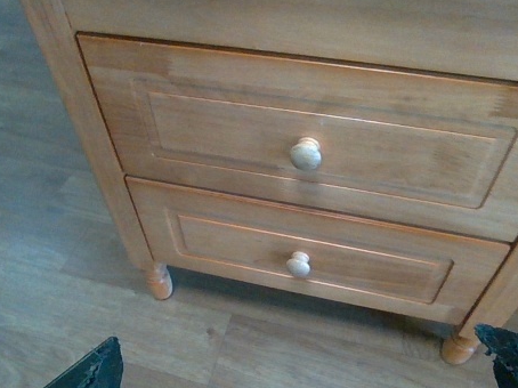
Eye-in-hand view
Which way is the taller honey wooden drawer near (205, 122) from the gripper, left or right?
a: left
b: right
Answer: a
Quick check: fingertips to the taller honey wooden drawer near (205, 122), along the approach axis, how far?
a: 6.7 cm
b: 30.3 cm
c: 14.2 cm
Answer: b
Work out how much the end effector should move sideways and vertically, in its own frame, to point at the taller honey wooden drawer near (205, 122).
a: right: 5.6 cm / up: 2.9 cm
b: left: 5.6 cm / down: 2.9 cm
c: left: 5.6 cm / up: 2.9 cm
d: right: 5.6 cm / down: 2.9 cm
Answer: b
